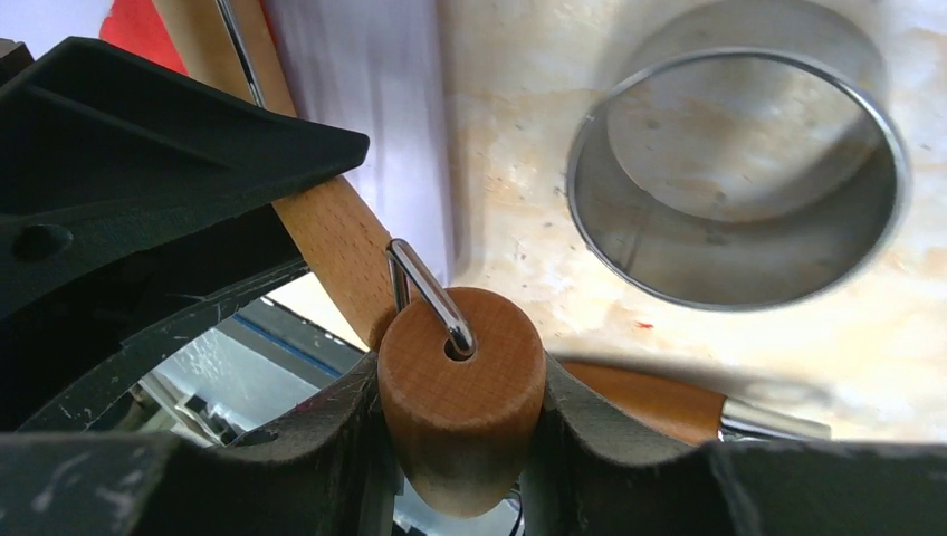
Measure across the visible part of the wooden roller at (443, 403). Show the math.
True size ≈ 3.0 cm
Endpoints: (382, 403), (542, 403)
Size in pixels = 542 − 382 = 160 px
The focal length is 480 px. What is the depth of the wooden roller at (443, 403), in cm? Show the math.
Depth = focal length × true size ÷ size in pixels = 480 × 3.0 ÷ 160 = 9.0 cm
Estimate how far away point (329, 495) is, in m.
0.063
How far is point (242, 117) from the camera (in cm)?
13.7
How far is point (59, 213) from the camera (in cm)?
9.7
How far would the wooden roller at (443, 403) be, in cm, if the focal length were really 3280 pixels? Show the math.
Depth = focal length × true size ÷ size in pixels = 3280 × 3.0 ÷ 160 = 61.5 cm
